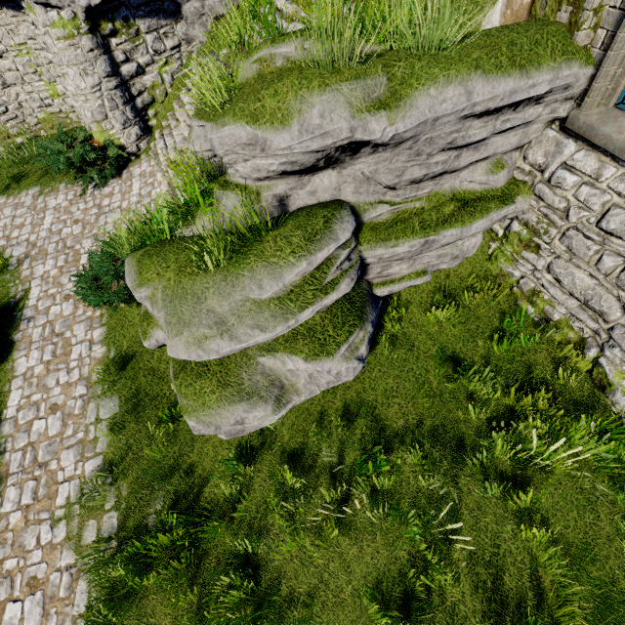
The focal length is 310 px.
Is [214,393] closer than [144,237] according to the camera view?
Yes

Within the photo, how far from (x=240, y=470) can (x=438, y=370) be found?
3.85m

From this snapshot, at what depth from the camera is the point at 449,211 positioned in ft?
16.1

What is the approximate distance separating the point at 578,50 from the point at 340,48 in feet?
9.95

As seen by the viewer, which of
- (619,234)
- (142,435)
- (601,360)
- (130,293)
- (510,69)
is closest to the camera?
(510,69)

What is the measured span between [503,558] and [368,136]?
5.77 metres

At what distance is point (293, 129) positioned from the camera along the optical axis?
391 centimetres

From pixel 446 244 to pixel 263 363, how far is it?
3452 millimetres

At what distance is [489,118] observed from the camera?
415 cm

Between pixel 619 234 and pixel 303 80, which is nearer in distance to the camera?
pixel 303 80

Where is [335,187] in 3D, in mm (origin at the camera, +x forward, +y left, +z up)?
(4777, -351, 1918)

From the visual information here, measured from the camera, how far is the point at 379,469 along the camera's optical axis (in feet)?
16.1

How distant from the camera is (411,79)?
3801mm

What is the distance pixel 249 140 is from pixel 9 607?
300 inches

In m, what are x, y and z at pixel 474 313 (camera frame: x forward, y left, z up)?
(6.10, -3.16, -0.03)

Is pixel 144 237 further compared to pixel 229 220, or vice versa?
pixel 144 237

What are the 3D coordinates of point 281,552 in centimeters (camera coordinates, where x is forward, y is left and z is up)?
(446, 44, -342)

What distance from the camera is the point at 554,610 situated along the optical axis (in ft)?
12.5

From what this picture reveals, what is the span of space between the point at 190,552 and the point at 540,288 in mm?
7147

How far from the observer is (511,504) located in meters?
4.43

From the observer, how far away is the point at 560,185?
15.0 feet

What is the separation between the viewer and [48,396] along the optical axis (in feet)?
20.7

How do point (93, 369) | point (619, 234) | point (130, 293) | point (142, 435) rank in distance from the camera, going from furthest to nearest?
point (130, 293), point (93, 369), point (142, 435), point (619, 234)
